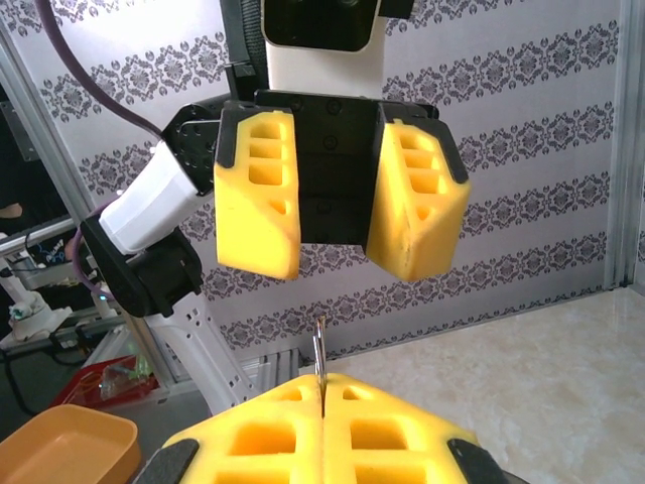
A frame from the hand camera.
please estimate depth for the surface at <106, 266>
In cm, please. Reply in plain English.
The depth of the surface at <106, 266> is 42.7 cm.
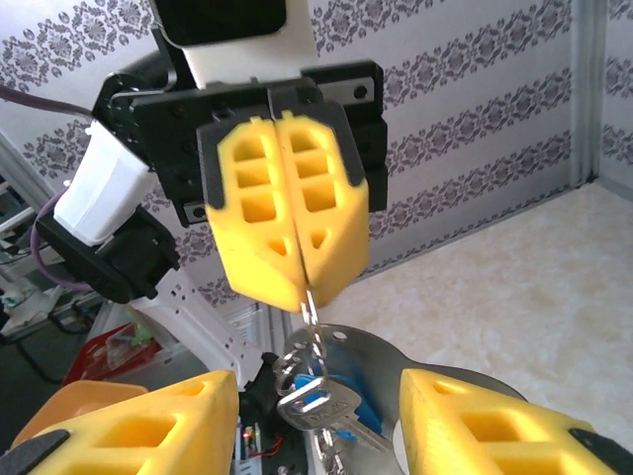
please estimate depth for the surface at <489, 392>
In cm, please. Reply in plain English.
The depth of the surface at <489, 392> is 7.7 cm.
